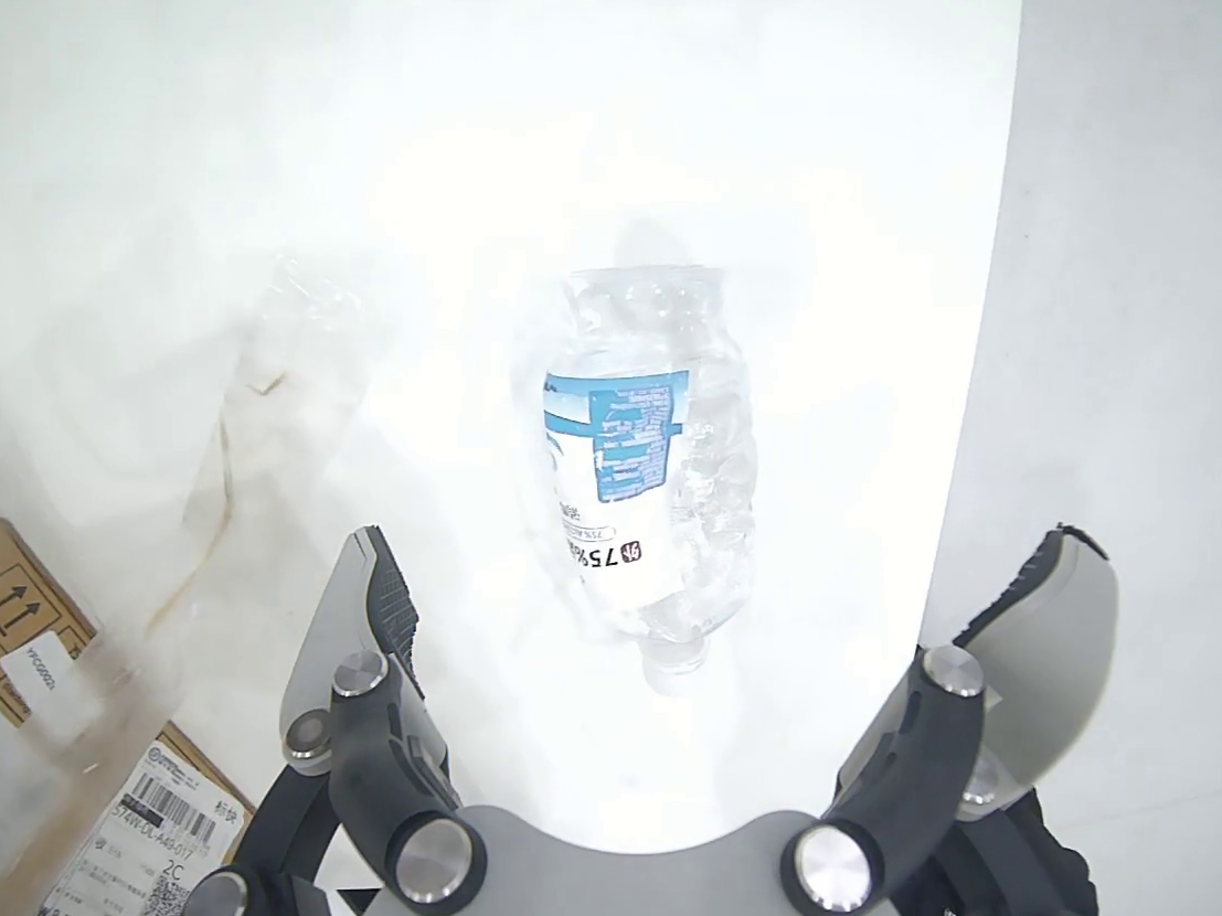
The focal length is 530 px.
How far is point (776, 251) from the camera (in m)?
0.21
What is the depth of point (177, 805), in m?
0.27
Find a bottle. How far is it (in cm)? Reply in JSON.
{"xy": [647, 423], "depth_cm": 17.5}
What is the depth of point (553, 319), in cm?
21.5
